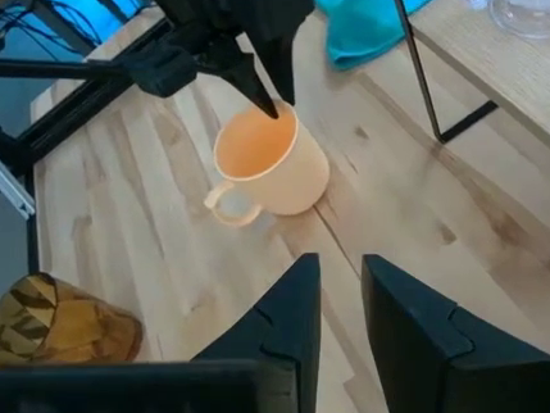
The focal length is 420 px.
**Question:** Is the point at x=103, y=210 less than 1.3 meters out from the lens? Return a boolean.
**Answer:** true

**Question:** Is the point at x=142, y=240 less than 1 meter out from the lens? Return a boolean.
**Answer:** true

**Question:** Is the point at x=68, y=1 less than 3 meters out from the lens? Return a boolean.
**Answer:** true

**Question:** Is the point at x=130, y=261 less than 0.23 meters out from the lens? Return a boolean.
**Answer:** false

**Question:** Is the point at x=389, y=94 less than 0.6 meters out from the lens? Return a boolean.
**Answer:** true

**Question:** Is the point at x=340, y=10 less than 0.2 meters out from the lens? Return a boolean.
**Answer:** false

